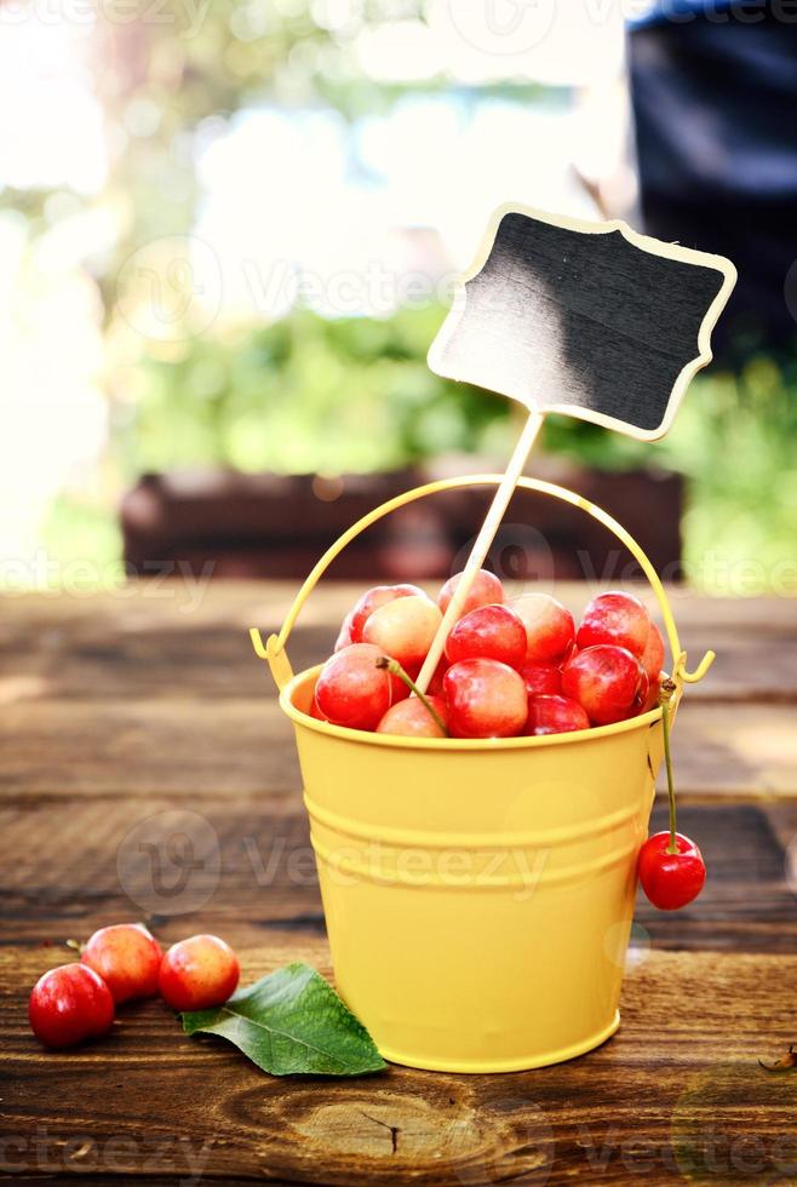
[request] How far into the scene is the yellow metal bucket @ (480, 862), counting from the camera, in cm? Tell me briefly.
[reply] In camera coordinates, the yellow metal bucket @ (480, 862) has a depth of 48.1 centimetres.
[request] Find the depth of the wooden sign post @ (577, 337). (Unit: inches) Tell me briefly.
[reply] The camera is separated from the wooden sign post @ (577, 337) by 20.0 inches.
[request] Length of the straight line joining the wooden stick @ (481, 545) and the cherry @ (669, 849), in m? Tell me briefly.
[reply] The distance separating the wooden stick @ (481, 545) and the cherry @ (669, 849) is roughly 0.099 metres.
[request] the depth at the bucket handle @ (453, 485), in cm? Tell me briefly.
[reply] The distance between the lens and the bucket handle @ (453, 485) is 50.9 centimetres.
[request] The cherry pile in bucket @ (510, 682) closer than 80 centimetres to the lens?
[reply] Yep
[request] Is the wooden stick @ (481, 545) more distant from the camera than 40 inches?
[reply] Nope
